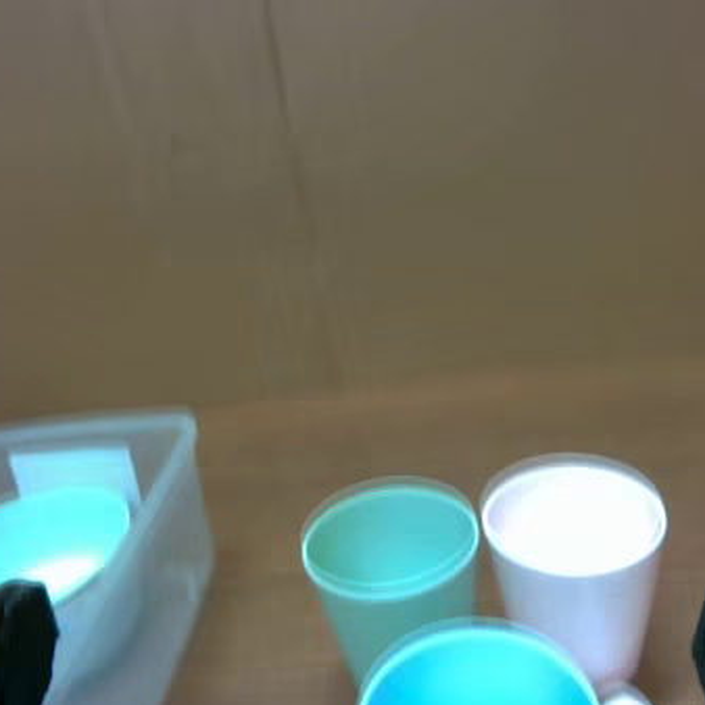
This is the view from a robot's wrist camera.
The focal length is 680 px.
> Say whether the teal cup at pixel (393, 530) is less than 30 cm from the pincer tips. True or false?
true
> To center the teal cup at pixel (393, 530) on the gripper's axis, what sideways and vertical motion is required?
1.3 cm right, then 14.0 cm down
